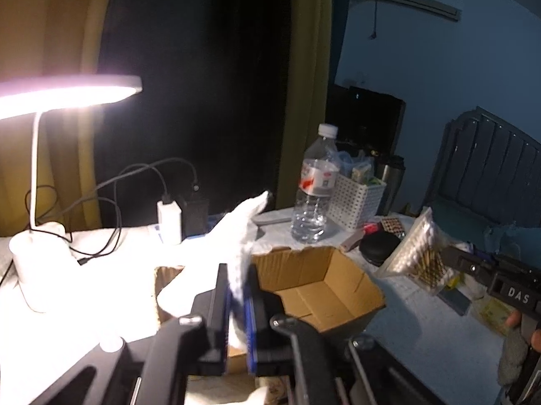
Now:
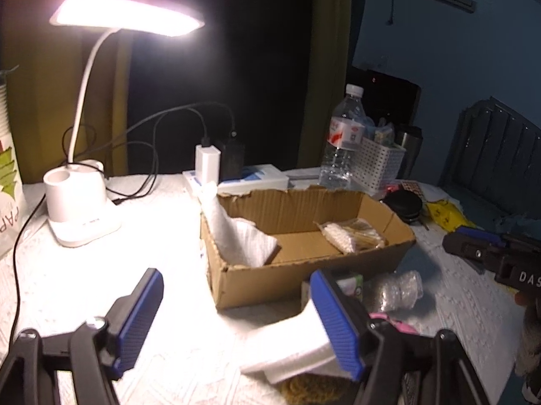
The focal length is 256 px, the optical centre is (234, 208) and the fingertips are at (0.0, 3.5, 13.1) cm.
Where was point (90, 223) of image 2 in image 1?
[55, 287]
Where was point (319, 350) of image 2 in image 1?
out of view
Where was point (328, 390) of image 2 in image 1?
out of view
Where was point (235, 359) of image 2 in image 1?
out of view
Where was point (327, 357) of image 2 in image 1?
out of view
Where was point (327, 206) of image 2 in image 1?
[292, 266]
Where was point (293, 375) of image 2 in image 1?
out of view
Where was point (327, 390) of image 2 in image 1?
out of view
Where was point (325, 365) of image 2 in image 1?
out of view
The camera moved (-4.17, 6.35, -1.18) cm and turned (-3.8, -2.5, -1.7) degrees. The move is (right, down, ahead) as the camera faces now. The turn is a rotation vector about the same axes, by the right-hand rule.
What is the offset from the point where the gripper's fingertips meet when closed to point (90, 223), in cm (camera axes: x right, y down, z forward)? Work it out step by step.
Match in image 1: (55, 287)
Lens distortion: too large to triangulate
Depth by eye ≈ 30.6 cm
Right of the camera ≈ -19.5 cm
Down from the camera ≈ 2.0 cm
From the fingertips = (right, down, depth) − fingertips = (-19.5, 2.0, 30.6) − (0.0, 3.5, 13.1) = (-19.5, -1.5, 17.5) cm
Between the fingers? no
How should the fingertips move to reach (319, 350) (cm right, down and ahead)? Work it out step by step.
Match in image 1: out of view, so can't triangulate
Depth by eye ≈ 13.7 cm
Right of the camera ≈ 5.4 cm
Down from the camera ≈ 9.0 cm
From the fingertips = (right, down, depth) − fingertips = (5.4, 9.0, 13.7) − (0.0, 3.5, 13.1) = (5.4, 5.5, 0.6) cm
Between the fingers? no
